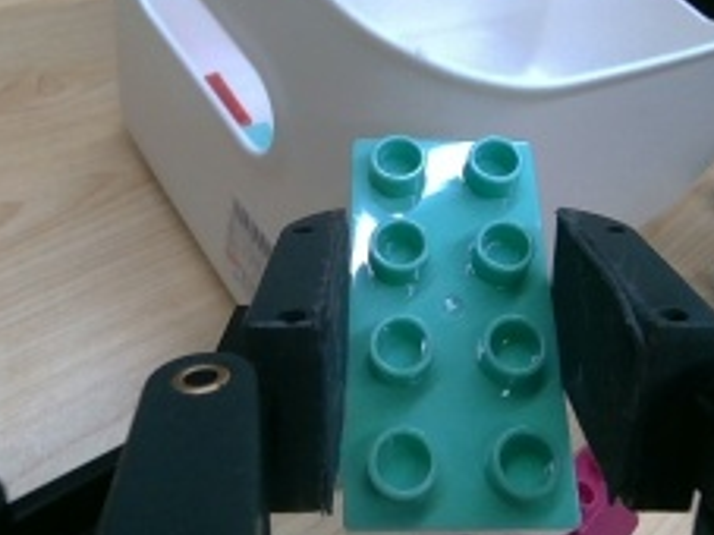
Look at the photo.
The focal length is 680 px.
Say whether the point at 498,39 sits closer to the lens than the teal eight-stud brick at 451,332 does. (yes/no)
no

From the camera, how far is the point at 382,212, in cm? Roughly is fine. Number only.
12

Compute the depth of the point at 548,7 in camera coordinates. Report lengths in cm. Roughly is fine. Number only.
38

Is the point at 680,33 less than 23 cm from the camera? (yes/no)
no

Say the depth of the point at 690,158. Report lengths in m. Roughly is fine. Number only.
0.26

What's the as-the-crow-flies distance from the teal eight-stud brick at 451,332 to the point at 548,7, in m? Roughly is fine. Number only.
0.33

